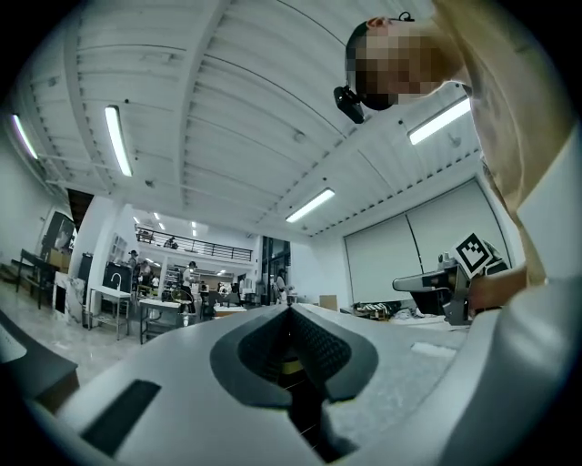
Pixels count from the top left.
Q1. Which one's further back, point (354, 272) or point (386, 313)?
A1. point (354, 272)

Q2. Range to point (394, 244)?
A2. 2.84 m

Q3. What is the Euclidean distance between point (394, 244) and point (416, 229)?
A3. 0.62 m

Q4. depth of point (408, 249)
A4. 2.57 m

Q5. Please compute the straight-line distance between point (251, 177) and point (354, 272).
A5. 3.35 m

